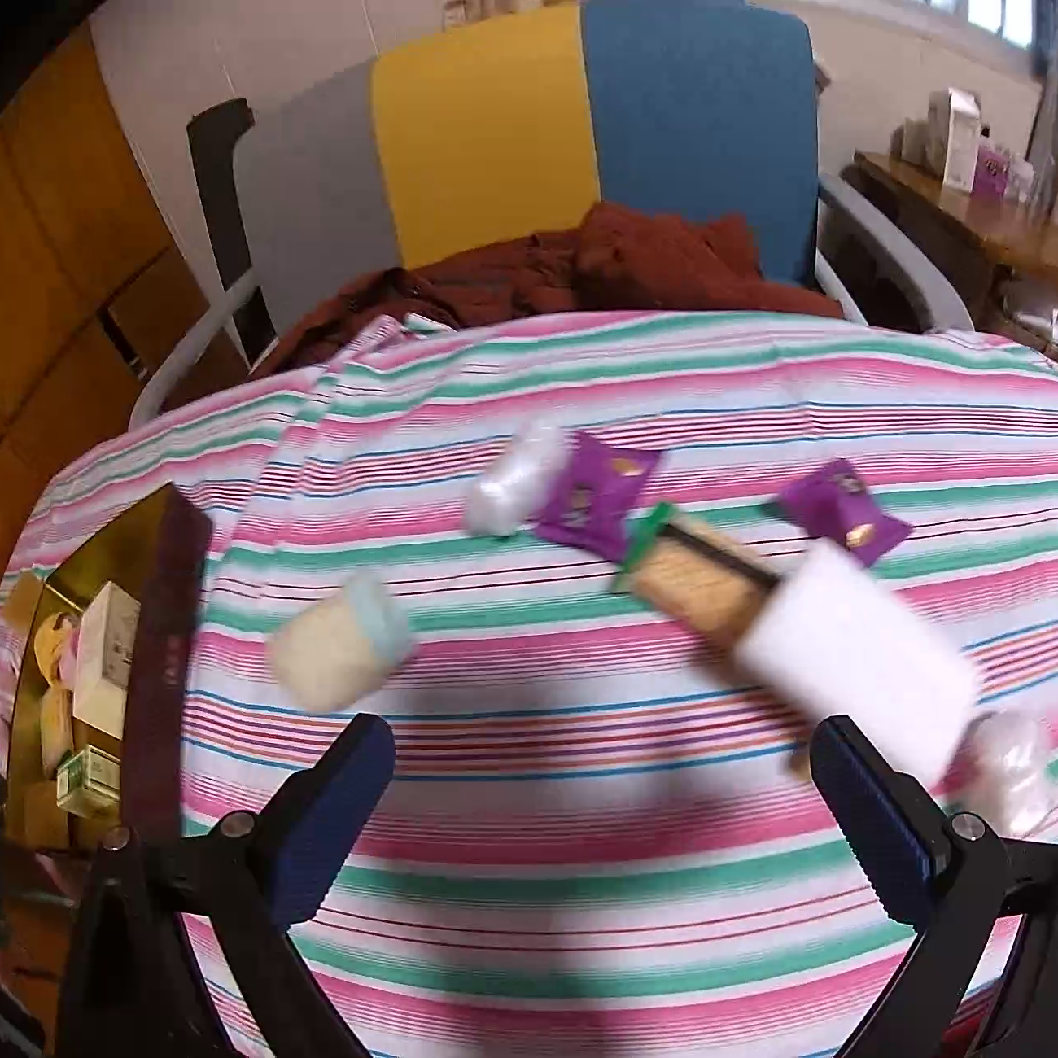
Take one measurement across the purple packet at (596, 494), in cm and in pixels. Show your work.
Actual span ≈ 5.6 cm
Edge pixels: (577, 546), (614, 447)
Apparent span = √((614 − 577)² + (546 − 447)²) = 106 px
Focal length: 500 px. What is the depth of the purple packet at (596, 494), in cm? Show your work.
Depth = focal length × actual span / apparent span = 500 × 5.6 / 106 = 26.4 cm
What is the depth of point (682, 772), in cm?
20.1
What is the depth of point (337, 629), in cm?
20.6
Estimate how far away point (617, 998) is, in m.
0.149
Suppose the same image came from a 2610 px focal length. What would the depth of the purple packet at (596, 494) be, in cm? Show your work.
Depth = focal length × actual span / apparent span = 2610 × 5.6 / 106 = 137.9 cm
